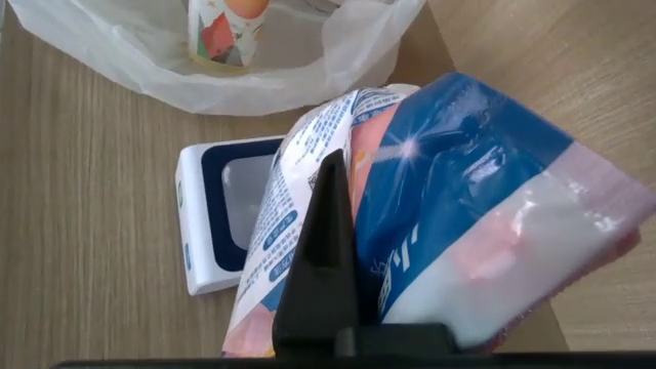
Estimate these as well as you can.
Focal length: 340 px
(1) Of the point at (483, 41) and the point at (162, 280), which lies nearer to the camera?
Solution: point at (162, 280)
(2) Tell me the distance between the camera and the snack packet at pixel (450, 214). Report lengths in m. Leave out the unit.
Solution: 0.067
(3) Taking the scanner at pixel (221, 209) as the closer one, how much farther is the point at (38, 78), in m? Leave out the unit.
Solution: 0.034
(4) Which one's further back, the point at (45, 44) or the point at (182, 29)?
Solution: point at (182, 29)
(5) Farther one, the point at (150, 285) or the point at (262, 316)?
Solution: point at (150, 285)
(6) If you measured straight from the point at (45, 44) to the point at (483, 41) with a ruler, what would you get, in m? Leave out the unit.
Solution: 0.420
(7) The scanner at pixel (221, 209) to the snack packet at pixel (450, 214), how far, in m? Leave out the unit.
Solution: 0.165
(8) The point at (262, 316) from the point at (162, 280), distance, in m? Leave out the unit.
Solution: 0.138
